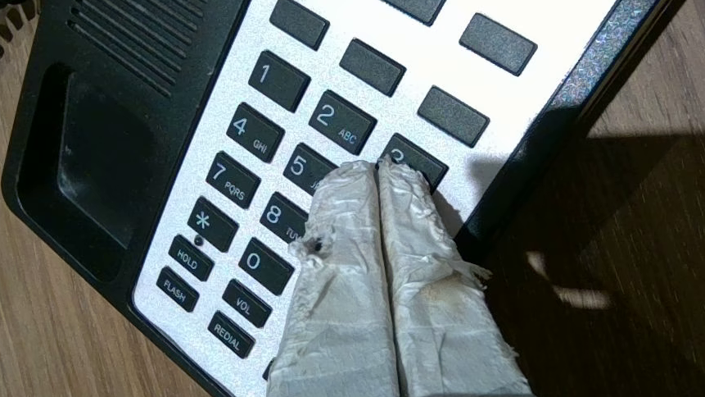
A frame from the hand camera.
For this image, determine the depth of the keys located at (x=281, y=83).
1) 0.134 meters 2) 0.066 meters 3) 0.032 meters
Answer: 1)
How far is point (x=40, y=280) from me, looking through this camera?
1) 0.079 meters 2) 0.130 meters 3) 0.360 meters 4) 0.217 meters
Answer: 4)
What depth does the camera see point (x=164, y=310) at?
1) 0.163 meters 2) 0.263 meters
Answer: 1)
Compared with point (x=232, y=285), is point (x=390, y=319) closer to the camera?
1) No 2) Yes
Answer: 2)
How much distance lies between point (x=75, y=8) and the keys located at (x=281, y=83), point to point?
1) 0.075 meters 2) 0.048 meters 3) 0.117 meters
Answer: 1)
